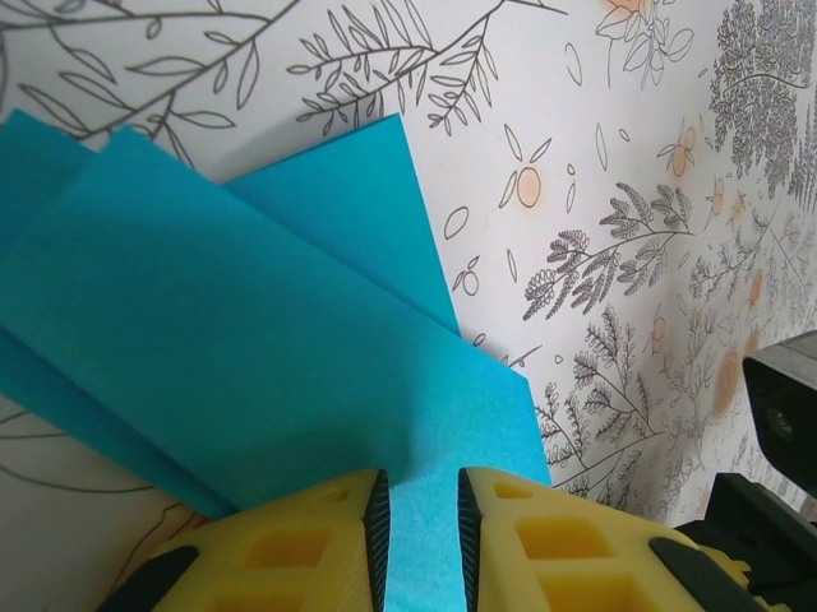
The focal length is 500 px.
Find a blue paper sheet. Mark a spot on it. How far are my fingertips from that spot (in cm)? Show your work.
Where the fingertips would meet: pixel (422, 488), depth ≈ 9.4 cm
Blue paper sheet: pixel (278, 375), depth ≈ 7.5 cm
Ahead = object depth - fingertip depth = 7.5 - 9.4 = -1.9 cm
Right of the fingertips ≈ -2.2 cm
Down from the fingertips ≈ -2.4 cm
Total distance = sqrt(ahead^2 + right^2 + down^2) = sqrt((-1.9)^2 + (-2.2)^2 + (-2.4)^2) = 3.8 cm
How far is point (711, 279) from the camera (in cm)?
21.5
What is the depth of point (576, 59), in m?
0.12
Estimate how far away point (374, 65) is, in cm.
8.2
